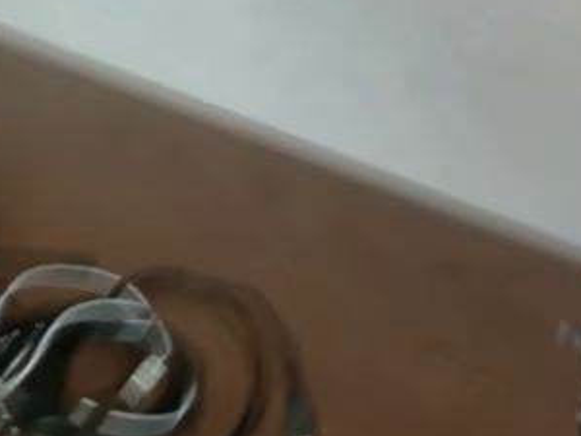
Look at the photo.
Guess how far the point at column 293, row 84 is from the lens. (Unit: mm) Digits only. 699
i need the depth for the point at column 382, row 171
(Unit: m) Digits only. 0.686
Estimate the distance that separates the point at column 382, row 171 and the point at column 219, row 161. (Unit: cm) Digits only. 17.6
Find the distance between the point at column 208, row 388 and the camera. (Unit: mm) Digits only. 407
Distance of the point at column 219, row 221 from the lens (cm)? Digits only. 56.5
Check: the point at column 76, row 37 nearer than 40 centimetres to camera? nope
